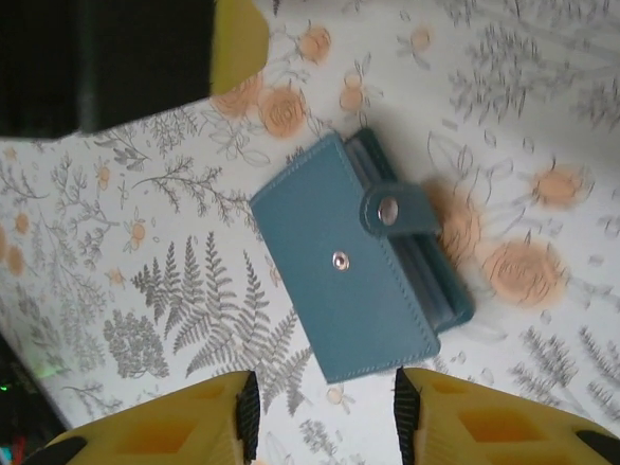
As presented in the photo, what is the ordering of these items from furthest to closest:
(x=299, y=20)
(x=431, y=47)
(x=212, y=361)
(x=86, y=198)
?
1. (x=86, y=198)
2. (x=212, y=361)
3. (x=299, y=20)
4. (x=431, y=47)

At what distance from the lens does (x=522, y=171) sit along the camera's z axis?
170mm

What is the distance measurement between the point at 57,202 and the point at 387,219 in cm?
31.6

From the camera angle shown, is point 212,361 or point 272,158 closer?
point 272,158

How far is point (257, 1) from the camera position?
0.779 feet

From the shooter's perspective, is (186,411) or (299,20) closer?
(186,411)

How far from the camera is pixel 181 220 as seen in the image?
278 mm

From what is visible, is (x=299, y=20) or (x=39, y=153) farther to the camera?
(x=39, y=153)

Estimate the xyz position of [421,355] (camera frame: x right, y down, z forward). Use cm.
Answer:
(4.6, 5.0, 16.8)

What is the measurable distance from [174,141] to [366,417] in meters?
0.21

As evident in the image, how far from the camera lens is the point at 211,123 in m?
0.26

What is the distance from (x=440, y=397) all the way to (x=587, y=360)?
0.414ft

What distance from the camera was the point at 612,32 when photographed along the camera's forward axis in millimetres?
152

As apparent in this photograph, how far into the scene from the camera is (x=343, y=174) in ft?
0.59

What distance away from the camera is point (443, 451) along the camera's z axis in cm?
6.0

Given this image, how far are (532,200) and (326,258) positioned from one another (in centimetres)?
9.2

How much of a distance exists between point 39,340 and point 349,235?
1.135ft

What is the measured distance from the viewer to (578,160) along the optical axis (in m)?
0.16

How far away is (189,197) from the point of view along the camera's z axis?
0.27 metres

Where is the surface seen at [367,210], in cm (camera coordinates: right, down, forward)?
(2.1, -0.8, 15.0)

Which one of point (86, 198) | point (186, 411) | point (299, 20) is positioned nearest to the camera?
point (186, 411)

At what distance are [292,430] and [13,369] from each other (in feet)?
1.04

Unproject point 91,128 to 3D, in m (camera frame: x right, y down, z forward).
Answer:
(-0.056, -0.027, 0.107)
